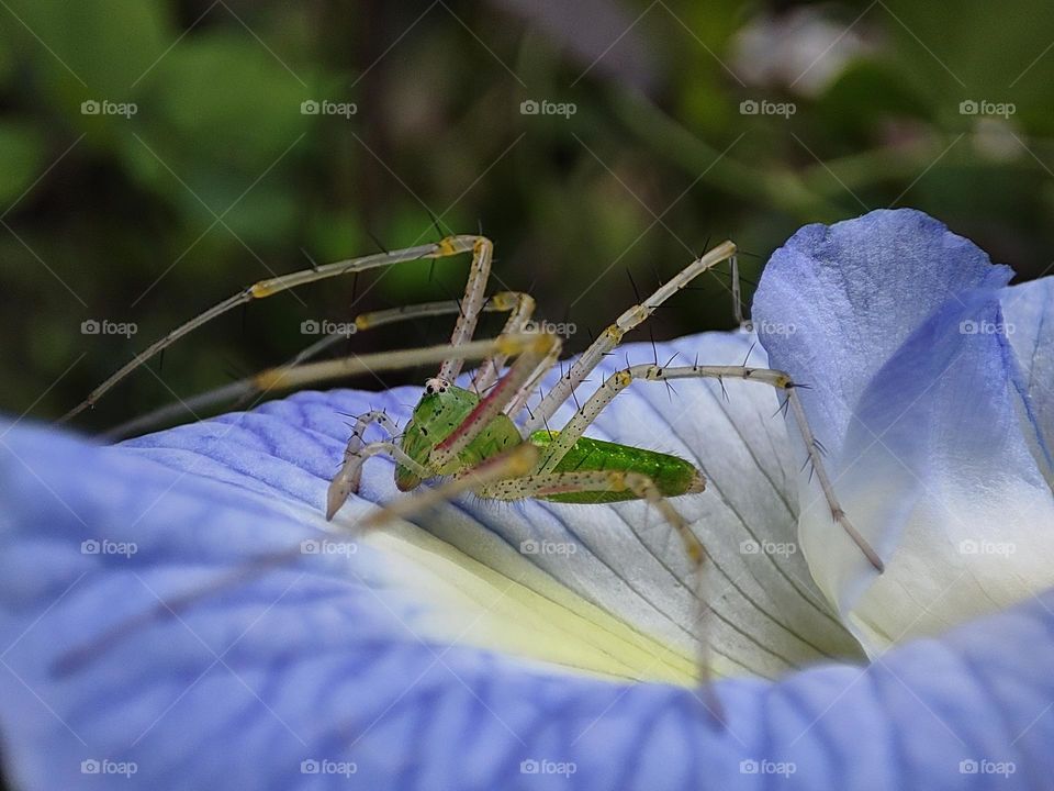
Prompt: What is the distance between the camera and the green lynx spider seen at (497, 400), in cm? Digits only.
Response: 7.8

